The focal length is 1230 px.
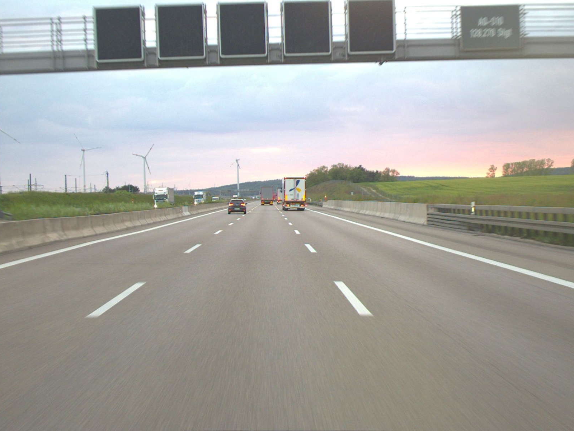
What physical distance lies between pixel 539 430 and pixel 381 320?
7.87 metres

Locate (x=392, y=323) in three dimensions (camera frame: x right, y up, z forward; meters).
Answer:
(1.39, -1.41, 16.20)

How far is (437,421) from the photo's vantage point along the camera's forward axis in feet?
29.4

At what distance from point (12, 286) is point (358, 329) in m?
9.95

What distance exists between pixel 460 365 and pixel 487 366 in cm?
28

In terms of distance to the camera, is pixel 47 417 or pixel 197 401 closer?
pixel 47 417

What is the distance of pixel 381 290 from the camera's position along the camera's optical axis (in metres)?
22.0

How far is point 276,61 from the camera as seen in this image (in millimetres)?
36156

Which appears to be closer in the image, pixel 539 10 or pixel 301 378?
pixel 301 378

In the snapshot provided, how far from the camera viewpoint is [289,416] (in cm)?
913

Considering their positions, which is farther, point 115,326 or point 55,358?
point 115,326

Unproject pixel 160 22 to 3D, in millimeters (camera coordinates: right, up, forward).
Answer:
(-3731, 5627, 36070)

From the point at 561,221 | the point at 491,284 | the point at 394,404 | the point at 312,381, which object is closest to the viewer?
the point at 394,404

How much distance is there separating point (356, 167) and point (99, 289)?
1529 cm

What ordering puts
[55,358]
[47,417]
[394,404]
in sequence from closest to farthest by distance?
[47,417] → [394,404] → [55,358]

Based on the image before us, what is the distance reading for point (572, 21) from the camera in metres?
36.5

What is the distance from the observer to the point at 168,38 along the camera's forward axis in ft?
119

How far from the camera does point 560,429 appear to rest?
28.5ft

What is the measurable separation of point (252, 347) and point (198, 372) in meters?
2.15

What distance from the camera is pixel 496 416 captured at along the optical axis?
9.14m

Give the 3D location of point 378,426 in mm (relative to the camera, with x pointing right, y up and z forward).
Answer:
(653, -1496, 8792)

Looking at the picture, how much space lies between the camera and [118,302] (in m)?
19.5

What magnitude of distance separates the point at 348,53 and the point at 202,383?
2638 cm
